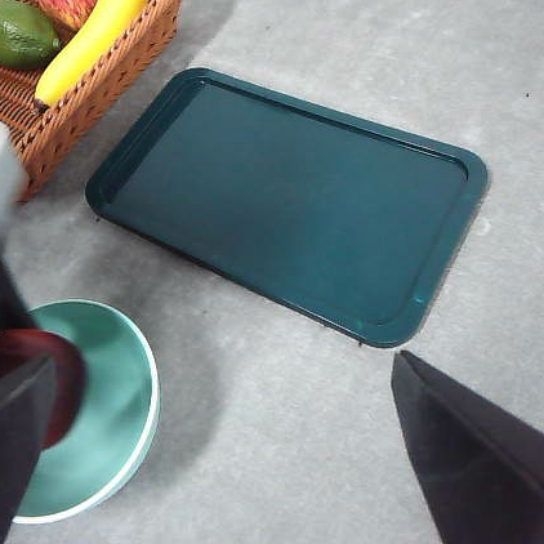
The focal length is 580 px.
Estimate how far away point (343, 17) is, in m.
0.518
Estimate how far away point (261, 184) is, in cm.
43.4
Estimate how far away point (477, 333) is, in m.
0.353
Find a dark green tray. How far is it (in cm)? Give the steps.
Position in the image: (295, 203)
Opposite edges: (140, 116), (450, 263)
Size in the image = √((450 - 140)² + (263 - 116)²) = 343 px
Real size ≈ 27.0 cm
Depth = focal length · real size / size in the image = 580 · 27.0 / 343 = 45.7 cm
